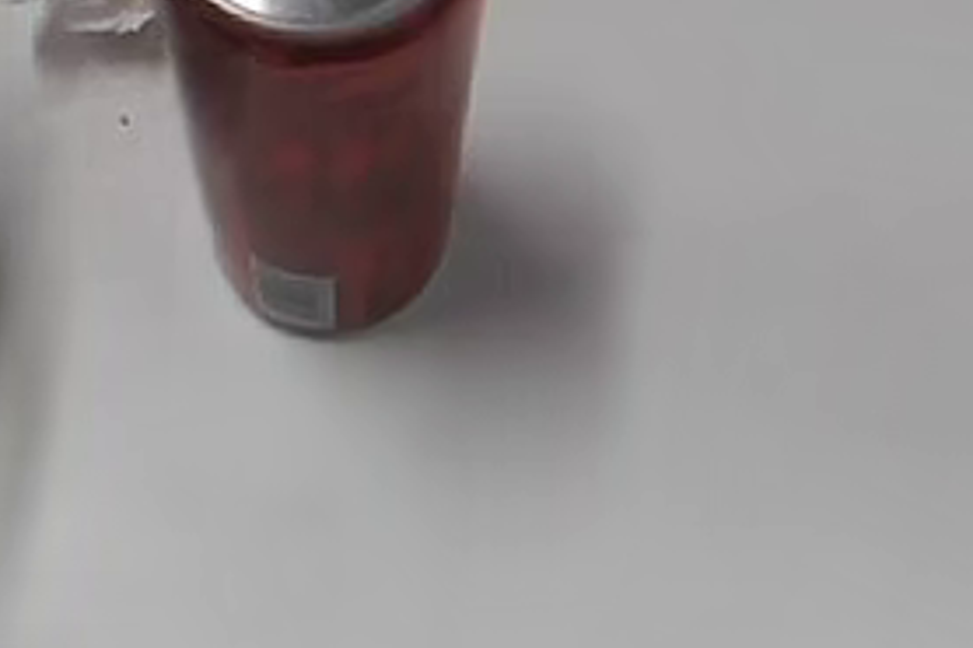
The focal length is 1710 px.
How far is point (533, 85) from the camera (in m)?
0.407
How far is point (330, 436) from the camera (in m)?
0.392
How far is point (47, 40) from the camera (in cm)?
40.7
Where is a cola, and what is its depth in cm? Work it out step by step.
Location: (316, 54)
Endpoints: (176, 57), (474, 57)
Size in pixels = 474 − 176 = 298 px
True size ≈ 4.9 cm
Distance from the camera = focal length × true size / size in pixels = 1710 × 4.9 / 298 = 28.1 cm
